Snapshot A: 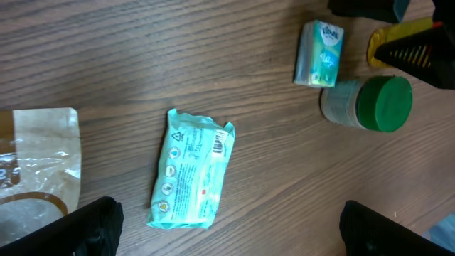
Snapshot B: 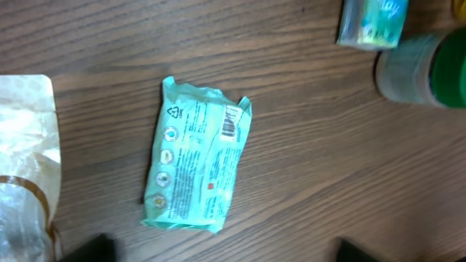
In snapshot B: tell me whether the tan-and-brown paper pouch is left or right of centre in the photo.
left

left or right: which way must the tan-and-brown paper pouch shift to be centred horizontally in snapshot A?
right

